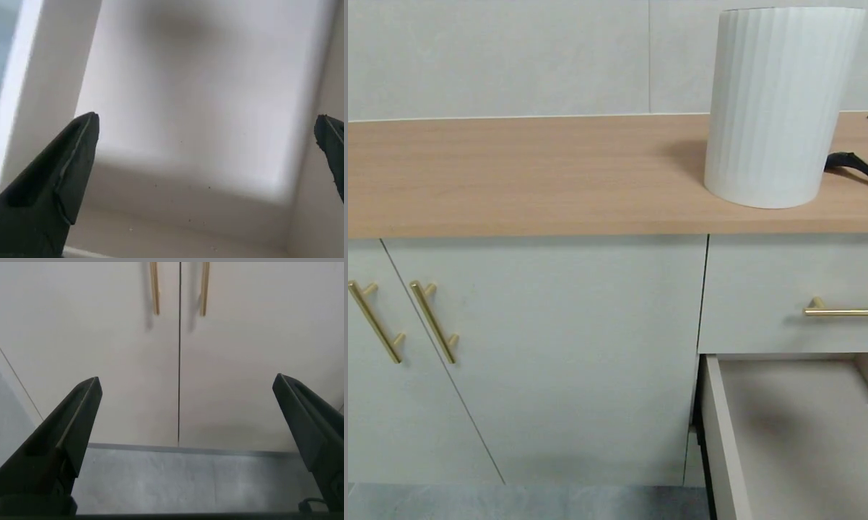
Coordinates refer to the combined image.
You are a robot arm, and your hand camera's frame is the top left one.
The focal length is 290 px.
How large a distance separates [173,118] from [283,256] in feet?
0.750

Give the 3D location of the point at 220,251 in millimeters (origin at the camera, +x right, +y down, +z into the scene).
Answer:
(57, 143, 333)

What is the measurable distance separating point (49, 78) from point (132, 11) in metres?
0.156

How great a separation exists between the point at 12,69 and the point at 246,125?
284mm

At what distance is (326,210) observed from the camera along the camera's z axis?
0.306 meters

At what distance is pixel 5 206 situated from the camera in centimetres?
7.9

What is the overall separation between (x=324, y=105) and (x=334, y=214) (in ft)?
0.456

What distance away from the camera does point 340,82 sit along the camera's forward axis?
1.089ft

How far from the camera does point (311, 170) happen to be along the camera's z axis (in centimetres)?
35.8

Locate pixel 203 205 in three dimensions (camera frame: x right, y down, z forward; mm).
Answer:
(43, 104, 388)

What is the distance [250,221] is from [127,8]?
33.4 centimetres

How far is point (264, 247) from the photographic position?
379 millimetres

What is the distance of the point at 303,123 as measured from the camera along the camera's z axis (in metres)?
0.390

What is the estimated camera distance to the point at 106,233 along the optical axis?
0.319 m

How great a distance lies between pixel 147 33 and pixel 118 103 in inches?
4.06

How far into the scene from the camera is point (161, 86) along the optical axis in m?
0.396

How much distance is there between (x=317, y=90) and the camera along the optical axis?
382 mm

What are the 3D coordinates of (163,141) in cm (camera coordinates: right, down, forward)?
(-1.1, 1.7, 39.3)
